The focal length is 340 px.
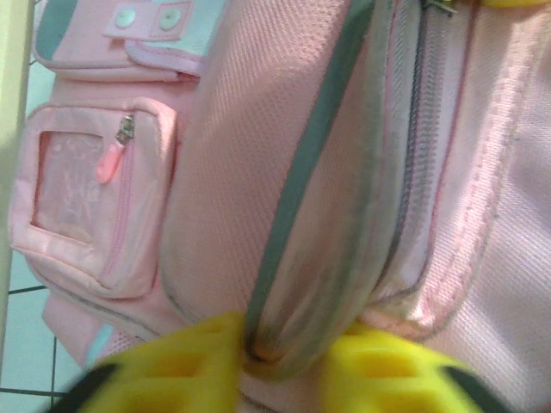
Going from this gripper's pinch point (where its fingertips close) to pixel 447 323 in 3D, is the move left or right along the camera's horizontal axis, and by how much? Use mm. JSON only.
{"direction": "right", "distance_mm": 41}

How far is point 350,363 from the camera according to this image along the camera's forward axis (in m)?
0.066

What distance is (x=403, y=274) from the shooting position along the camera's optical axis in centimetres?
8.1

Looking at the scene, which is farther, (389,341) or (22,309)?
(22,309)

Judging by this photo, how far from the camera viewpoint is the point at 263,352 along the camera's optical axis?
89 millimetres

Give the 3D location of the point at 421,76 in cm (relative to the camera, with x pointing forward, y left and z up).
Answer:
(8.7, -3.8, 3.4)

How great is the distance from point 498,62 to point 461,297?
6.4 centimetres

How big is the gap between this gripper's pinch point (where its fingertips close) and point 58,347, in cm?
32.2

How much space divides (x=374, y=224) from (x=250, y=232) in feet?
0.141

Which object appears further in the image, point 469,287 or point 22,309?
point 22,309

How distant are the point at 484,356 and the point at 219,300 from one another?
7.6 cm

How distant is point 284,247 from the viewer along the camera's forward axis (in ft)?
0.316

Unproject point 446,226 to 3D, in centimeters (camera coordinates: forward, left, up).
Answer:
(8.7, -4.4, -0.5)

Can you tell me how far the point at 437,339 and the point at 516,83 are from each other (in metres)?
0.072

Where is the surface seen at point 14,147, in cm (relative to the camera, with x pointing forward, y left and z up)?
(44.1, 34.0, 8.0)

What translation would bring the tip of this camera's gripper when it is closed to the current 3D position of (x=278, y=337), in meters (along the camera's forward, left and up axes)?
(-0.005, 0.000, 0.000)

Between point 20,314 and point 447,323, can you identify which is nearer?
point 447,323

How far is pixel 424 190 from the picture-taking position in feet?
0.277

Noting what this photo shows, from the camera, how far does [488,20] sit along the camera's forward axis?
94 mm

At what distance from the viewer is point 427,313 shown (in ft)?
0.272

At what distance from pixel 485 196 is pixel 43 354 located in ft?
1.309

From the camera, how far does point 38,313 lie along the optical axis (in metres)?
0.346

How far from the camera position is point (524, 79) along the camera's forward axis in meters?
0.092

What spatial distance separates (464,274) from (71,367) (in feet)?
1.128

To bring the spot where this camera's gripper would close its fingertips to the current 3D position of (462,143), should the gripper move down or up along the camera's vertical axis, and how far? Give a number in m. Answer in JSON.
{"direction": "up", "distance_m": 0.051}
